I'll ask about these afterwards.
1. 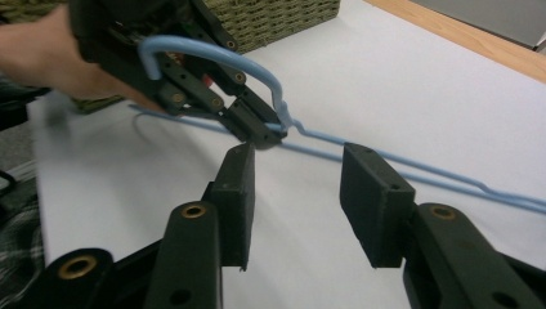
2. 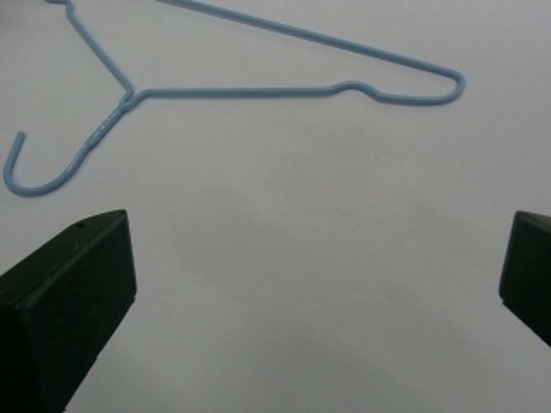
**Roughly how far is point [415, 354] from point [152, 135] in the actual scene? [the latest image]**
7.8 inches or so.

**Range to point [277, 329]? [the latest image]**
It's 6.9 inches away.

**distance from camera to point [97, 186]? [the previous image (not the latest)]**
Estimated at 10.0 inches.

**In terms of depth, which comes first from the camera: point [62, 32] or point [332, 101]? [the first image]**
The closer one is point [62, 32].

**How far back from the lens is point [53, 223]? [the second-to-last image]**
Roughly 9.2 inches from the viewpoint.

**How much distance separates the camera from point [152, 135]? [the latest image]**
The camera is 9.6 inches from point [152, 135].

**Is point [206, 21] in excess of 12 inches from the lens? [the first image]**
No.

